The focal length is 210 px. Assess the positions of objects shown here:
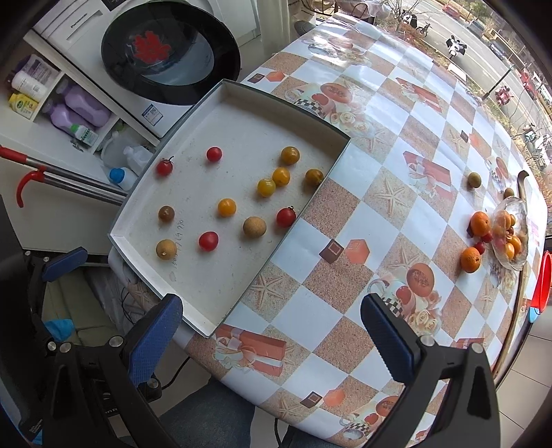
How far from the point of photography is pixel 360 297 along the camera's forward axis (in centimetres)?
23.4

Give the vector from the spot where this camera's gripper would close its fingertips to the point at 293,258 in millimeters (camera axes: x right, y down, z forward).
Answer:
(25, -10, 119)

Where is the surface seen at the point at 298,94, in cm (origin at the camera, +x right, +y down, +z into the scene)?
(4.2, -21.4, 27.0)

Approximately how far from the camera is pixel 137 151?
70.0 cm

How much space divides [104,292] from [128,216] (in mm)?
939

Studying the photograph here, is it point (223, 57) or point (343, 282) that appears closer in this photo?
point (343, 282)

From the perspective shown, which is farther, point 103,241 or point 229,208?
point 103,241

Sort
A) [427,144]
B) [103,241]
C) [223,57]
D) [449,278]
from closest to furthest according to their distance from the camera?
[449,278] < [427,144] < [223,57] < [103,241]

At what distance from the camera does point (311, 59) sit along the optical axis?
0.276 metres

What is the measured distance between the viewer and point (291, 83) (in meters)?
0.273

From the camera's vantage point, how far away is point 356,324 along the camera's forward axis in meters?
0.231

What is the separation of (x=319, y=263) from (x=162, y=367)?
3.307ft

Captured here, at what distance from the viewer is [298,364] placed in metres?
0.232

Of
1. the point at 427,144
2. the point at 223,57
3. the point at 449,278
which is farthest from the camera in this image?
the point at 223,57

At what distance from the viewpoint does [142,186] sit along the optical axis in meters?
0.256

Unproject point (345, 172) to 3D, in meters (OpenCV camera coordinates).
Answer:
(0.096, -0.081, 0.252)

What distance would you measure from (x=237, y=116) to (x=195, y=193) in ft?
0.422

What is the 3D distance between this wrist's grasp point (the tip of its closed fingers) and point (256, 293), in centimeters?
12.5

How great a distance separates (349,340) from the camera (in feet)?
0.752

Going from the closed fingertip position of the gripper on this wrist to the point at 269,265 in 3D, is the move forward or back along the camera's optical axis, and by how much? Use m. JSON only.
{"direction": "forward", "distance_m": 0.122}

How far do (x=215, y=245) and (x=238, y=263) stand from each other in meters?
0.035

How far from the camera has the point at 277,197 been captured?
253 mm

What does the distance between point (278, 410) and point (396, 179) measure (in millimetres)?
357

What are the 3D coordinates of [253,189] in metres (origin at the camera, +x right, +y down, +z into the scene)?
(-0.021, -0.056, 0.256)

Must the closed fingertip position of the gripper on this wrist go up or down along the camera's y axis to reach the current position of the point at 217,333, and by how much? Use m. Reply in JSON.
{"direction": "down", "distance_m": 0.089}

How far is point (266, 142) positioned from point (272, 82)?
0.408ft

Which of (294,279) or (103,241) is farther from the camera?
(103,241)
